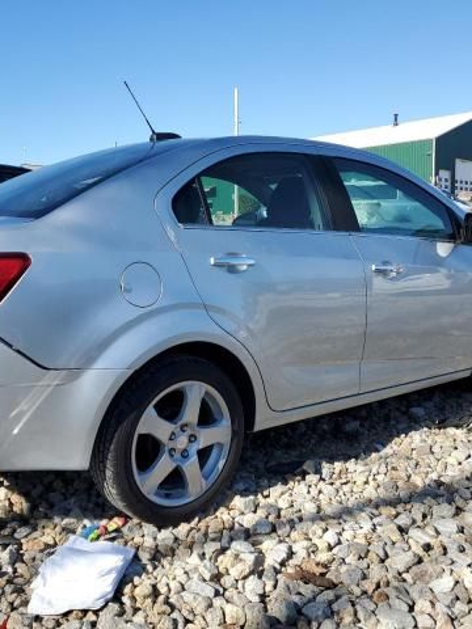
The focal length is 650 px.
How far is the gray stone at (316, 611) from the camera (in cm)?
224.5
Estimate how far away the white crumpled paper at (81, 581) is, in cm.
237.9
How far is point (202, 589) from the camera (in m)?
2.378
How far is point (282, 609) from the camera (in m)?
2.264
